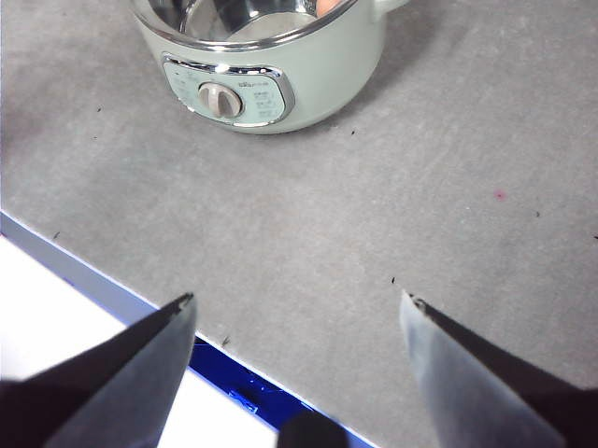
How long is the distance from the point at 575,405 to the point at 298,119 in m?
0.37

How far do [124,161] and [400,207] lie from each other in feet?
0.99

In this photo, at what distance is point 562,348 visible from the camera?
34.8cm

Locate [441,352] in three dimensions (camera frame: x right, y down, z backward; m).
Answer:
(0.034, 0.033, -0.106)

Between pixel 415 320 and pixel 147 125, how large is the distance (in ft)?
1.45

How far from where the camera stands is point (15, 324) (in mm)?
407

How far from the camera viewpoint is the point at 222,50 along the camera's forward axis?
33.4cm

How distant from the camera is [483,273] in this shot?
0.38 metres

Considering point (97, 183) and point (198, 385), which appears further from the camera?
point (97, 183)

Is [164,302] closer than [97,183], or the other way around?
[164,302]

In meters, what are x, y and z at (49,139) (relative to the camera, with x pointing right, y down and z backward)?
(-0.297, -0.096, -0.489)

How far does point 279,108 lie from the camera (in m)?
0.38

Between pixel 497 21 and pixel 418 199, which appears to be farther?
pixel 497 21

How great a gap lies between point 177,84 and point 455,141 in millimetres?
276

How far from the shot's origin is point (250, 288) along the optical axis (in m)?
0.40

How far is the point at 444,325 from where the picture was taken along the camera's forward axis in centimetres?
10.9

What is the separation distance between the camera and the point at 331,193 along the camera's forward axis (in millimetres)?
425

